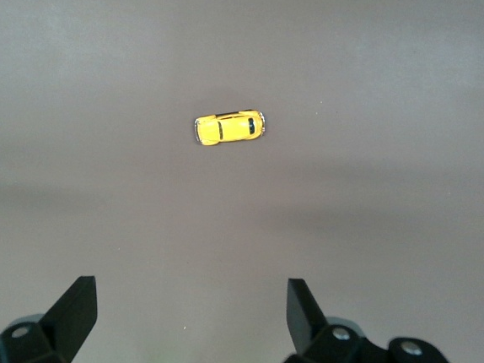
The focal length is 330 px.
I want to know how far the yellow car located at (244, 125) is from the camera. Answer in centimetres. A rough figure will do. Maybe 51 cm.
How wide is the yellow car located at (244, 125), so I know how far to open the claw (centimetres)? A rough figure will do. Something like 4 cm.
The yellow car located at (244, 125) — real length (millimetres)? Roughly 110 mm.
